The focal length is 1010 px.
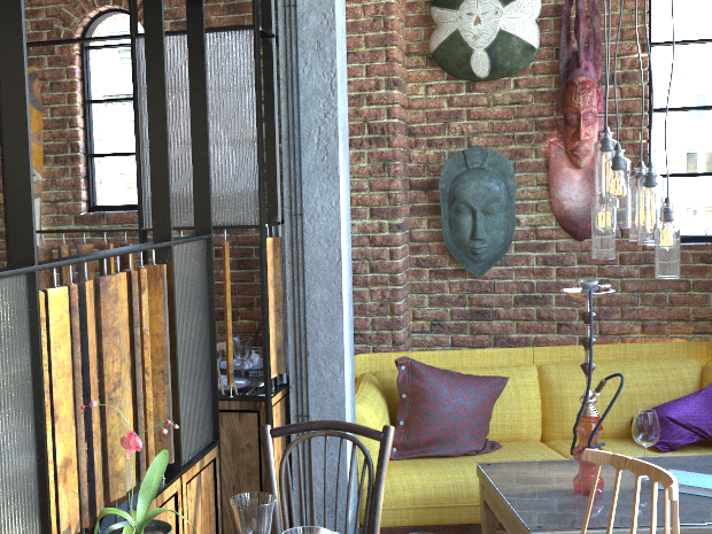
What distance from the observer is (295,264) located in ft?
12.0

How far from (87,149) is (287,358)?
7.39 feet

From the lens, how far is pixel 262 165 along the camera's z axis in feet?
11.2

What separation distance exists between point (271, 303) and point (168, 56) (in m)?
0.93

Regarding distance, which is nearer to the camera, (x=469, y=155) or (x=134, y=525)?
(x=134, y=525)

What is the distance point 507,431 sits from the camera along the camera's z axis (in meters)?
4.60

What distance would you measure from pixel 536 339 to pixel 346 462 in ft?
5.49

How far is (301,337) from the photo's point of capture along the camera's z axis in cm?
367

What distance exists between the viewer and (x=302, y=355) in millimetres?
3682

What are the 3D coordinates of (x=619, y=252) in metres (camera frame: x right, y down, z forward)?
(1.24, -0.07, 4.96)

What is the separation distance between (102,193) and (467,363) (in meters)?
2.21

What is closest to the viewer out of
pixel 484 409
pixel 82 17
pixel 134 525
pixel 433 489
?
pixel 134 525

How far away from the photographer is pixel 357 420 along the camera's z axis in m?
3.98

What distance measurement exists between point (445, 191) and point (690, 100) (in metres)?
1.22

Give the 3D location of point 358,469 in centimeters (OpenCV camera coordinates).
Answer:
(1, 79, 398)

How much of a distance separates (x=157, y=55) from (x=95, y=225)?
3.07m

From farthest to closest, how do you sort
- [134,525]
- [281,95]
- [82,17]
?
1. [82,17]
2. [281,95]
3. [134,525]

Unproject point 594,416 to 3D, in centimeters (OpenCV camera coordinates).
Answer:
(77, 49, 339)

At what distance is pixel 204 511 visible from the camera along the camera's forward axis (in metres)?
2.78

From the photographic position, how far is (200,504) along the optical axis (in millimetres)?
2740

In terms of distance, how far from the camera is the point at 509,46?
15.9 feet

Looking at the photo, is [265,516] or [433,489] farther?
[433,489]

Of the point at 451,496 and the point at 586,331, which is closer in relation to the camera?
the point at 586,331
